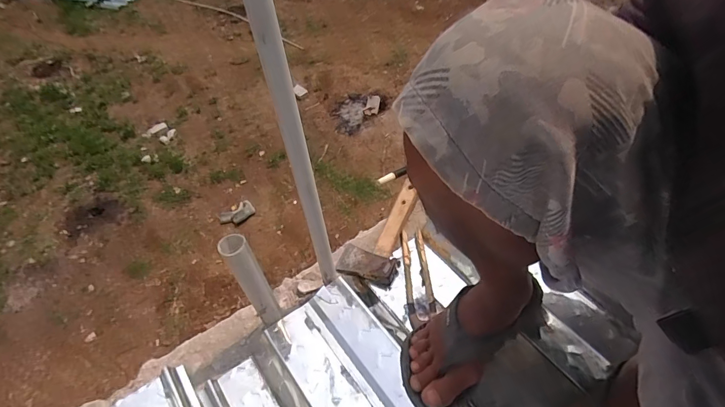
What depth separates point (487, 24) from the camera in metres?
0.177

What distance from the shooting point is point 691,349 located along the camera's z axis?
241mm

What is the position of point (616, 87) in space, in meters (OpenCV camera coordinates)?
(0.108, -0.049, 0.163)

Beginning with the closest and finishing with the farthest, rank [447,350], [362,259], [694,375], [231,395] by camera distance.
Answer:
1. [694,375]
2. [447,350]
3. [231,395]
4. [362,259]

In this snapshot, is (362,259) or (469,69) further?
(362,259)

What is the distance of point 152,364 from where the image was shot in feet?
1.853

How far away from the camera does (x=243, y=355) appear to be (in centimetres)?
57.8

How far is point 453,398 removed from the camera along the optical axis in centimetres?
46.4

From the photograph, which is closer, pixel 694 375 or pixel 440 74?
pixel 440 74

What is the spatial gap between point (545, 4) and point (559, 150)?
6.7 cm

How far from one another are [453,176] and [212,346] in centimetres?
53.4

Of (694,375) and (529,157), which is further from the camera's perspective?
(694,375)

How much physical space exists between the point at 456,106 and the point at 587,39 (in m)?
0.059

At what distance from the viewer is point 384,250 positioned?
25.66 inches

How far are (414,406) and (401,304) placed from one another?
0.522 feet

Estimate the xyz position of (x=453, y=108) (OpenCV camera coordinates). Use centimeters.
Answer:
(4.3, -4.5, 18.1)

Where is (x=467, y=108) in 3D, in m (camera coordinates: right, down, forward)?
(0.049, -0.044, 0.177)

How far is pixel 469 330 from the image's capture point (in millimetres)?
483

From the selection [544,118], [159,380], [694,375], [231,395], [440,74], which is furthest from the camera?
[231,395]

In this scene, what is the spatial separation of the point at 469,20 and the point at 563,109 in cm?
6.3

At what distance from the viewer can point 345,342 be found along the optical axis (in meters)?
0.544

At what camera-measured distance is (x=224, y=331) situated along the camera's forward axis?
1.965 feet

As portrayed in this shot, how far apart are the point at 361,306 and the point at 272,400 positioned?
179 millimetres
